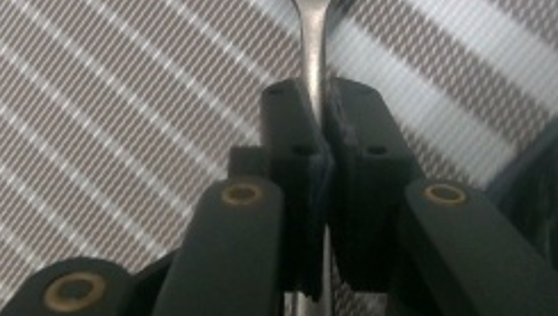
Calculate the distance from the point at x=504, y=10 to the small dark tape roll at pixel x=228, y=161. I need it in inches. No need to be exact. Not in view
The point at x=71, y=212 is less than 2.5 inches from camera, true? No
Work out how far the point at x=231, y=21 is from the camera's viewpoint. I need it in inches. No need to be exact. 5
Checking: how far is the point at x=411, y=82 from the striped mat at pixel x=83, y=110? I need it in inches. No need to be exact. 3
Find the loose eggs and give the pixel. No loose eggs in this image
